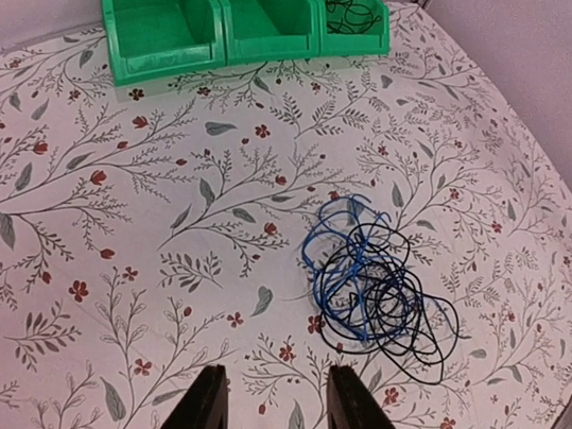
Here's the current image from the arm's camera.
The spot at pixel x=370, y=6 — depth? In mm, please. Roughly 443 millimetres.
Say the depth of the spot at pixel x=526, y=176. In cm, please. Roughly 48.1 centimetres.
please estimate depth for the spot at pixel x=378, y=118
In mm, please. Roughly 430 millimetres.
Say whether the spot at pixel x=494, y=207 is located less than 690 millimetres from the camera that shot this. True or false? True.
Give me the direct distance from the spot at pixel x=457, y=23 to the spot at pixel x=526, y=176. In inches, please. Roughly 15.0 inches.
